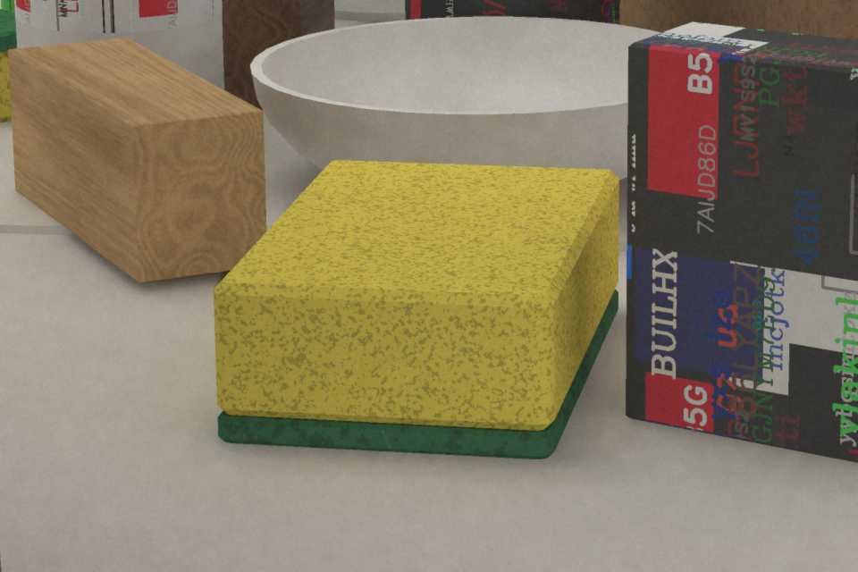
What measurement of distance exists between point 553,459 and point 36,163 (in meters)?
0.241

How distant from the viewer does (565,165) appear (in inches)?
30.34

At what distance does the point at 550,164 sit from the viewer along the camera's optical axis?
2.521 feet

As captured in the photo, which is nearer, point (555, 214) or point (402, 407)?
point (402, 407)

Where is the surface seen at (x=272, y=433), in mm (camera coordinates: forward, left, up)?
(624, 33, -31)

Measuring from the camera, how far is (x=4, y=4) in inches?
39.28

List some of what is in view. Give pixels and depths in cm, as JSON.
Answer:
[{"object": "block", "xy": [138, 156], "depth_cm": 72.8}]

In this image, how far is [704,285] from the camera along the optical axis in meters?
0.621

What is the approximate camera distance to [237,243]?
29.34 inches

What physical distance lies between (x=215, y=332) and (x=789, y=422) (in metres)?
0.121

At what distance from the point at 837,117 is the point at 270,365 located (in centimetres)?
12.8

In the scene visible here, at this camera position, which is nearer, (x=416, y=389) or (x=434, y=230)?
(x=416, y=389)

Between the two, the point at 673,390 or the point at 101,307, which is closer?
the point at 673,390

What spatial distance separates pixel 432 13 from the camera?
35.08 inches

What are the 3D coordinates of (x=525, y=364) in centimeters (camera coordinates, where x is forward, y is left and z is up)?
(60.9, -2.0, -1.6)

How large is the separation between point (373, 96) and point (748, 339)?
10.53 inches

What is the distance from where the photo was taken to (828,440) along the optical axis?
0.613m

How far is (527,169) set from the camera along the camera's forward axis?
2.325 ft
